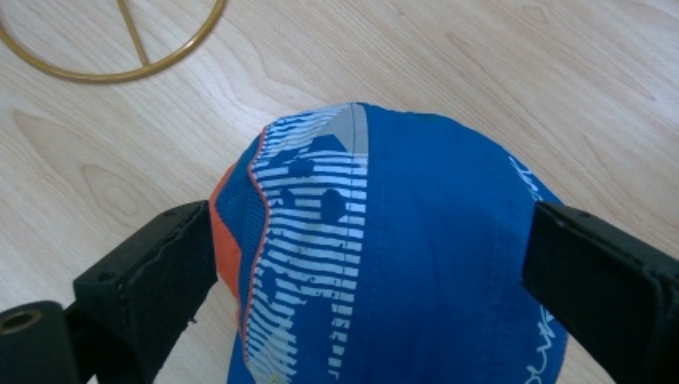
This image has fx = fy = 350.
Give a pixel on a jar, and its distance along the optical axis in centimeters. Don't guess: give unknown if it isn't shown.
unknown
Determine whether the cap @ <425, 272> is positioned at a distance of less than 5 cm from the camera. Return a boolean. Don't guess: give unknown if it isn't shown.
False
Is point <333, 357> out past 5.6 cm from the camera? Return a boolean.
True
